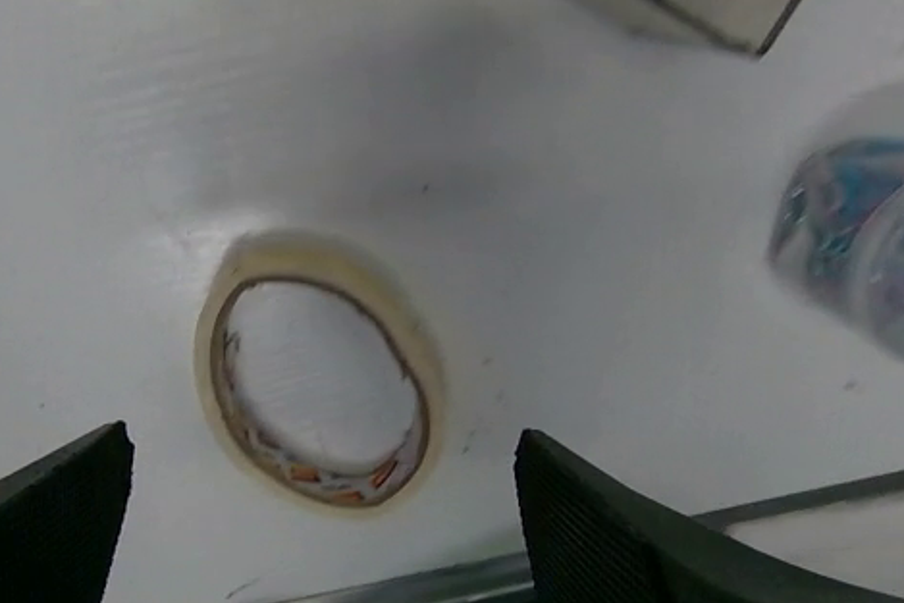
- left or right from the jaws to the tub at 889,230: right
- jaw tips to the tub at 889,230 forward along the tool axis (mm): 75
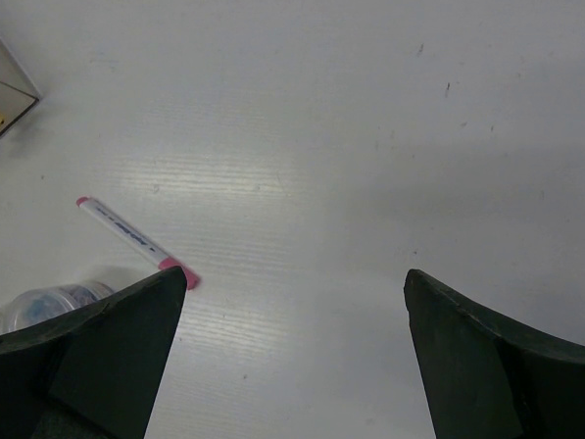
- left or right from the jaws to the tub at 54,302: left
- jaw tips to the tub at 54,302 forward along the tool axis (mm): 51
